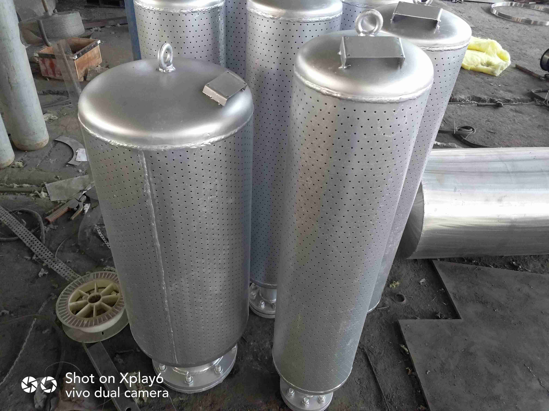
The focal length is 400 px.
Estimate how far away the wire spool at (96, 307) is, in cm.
173.3
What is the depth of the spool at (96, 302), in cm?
173.3
